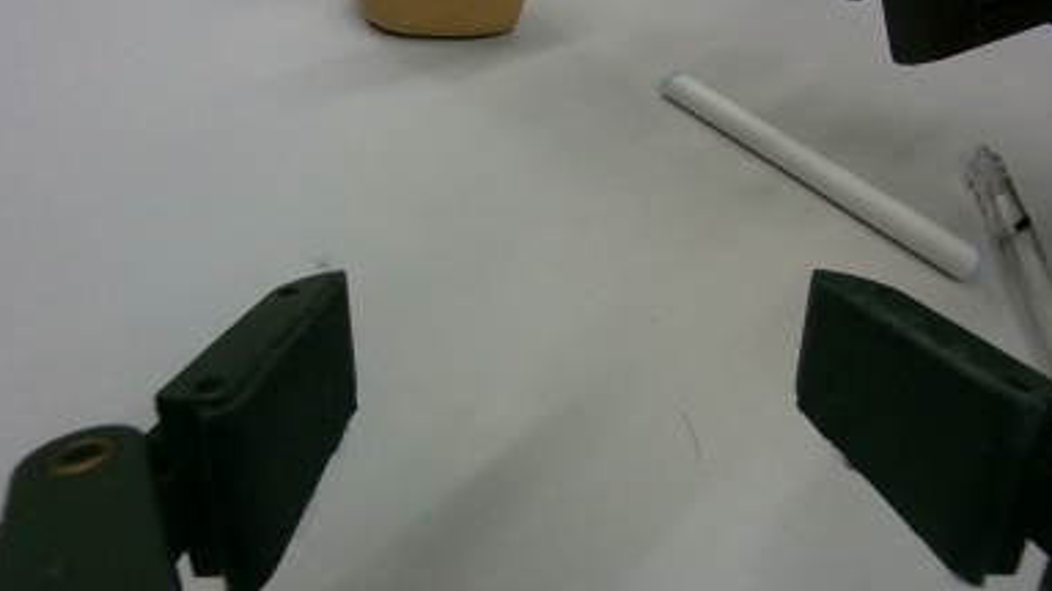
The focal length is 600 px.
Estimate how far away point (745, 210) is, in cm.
23.3
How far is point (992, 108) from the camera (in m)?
0.326
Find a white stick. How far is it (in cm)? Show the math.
Position in the image: (847, 191)
Opposite edges: (665, 80), (974, 269)
Span in the image = sqrt((974 - 665)^2 + (269 - 80)^2) = 362 px
True span ≈ 14.4 cm
Depth = focal length * true span / span in the image = 600 * 14.4 / 362 = 23.9 cm
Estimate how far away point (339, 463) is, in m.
0.143
